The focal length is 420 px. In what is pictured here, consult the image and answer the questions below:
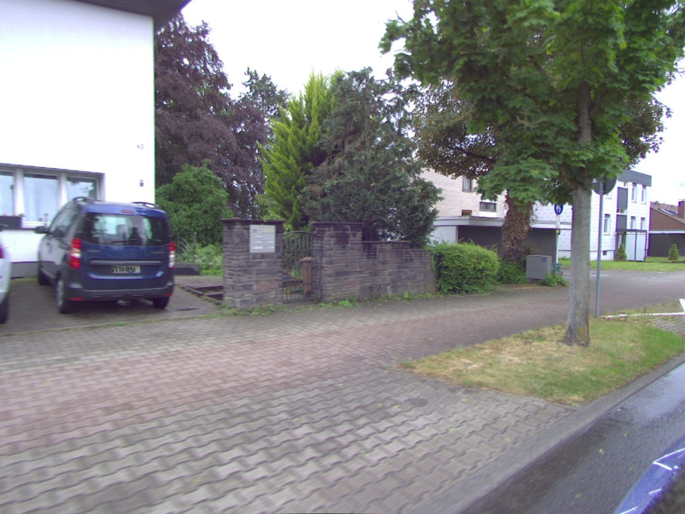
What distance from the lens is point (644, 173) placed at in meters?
37.7

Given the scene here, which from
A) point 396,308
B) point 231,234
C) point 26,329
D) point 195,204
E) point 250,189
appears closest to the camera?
point 26,329

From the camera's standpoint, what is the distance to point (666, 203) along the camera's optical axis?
185 ft

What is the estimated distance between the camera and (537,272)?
16030 millimetres

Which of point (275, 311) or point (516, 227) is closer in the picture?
point (275, 311)

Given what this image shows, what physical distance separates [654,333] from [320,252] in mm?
6158

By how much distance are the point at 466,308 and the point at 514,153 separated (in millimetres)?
4256

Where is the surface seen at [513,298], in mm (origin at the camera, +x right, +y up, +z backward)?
(4369, -1029, -11123)

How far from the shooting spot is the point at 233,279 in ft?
24.9

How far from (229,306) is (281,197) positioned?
6784mm

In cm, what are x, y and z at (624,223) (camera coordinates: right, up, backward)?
(2298, 264, -3560)

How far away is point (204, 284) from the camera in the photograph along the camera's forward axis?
9261mm

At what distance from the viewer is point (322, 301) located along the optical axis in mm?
8938

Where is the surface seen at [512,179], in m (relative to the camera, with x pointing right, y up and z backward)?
(2.11, 0.93, -5.37)

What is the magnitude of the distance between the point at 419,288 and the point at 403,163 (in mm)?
3588

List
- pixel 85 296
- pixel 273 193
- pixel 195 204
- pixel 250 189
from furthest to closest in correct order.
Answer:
pixel 250 189, pixel 195 204, pixel 273 193, pixel 85 296

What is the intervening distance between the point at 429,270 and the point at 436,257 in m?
0.50

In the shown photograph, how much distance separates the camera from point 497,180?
5.43 meters

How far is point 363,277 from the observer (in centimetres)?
970

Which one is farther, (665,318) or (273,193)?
(273,193)

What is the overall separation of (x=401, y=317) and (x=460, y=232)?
43.5ft

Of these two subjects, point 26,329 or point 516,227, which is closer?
point 26,329

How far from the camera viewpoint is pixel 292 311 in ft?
25.8
